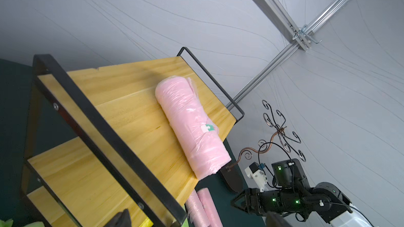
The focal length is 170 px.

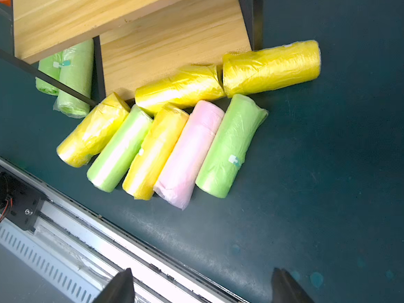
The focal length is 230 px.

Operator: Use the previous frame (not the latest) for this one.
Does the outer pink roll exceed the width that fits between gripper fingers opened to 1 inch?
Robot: yes
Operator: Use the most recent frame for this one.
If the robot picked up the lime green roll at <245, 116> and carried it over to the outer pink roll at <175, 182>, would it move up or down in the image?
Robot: down
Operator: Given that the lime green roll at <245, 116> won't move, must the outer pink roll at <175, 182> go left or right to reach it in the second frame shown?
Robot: right
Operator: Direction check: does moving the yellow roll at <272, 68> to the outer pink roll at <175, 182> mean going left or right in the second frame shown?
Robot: left
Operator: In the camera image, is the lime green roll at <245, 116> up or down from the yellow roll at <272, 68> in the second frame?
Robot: down
